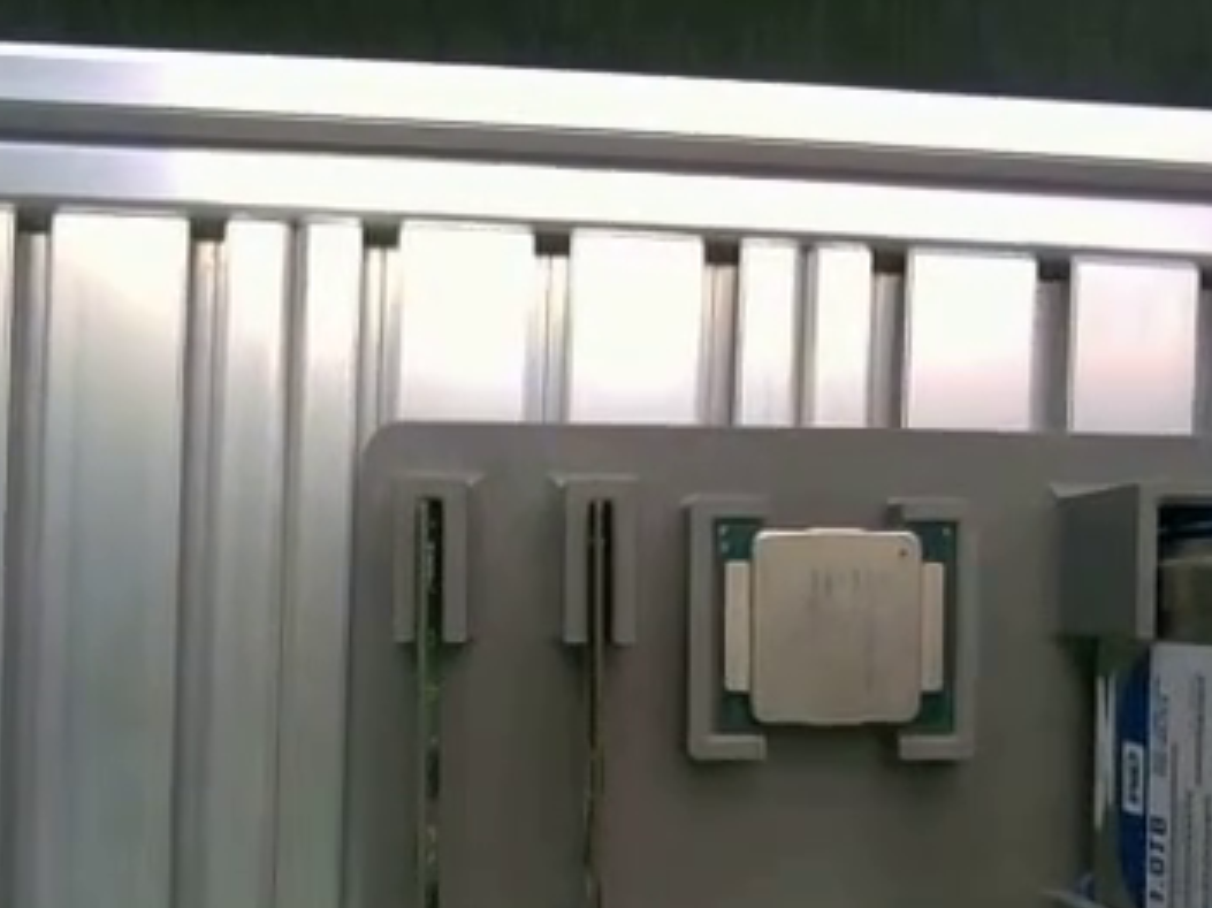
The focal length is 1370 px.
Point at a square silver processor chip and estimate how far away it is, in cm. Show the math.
Location: (851, 602)
Opposite edges: (844, 529), (844, 723)
Apparent size = 723 − 529 = 194 px
Real size ≈ 4.3 cm
Distance = focal length × real size / apparent size = 1370 × 4.3 / 194 = 30.4 cm
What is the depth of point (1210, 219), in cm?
32.4
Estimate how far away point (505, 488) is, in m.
0.311
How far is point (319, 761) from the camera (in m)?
0.318
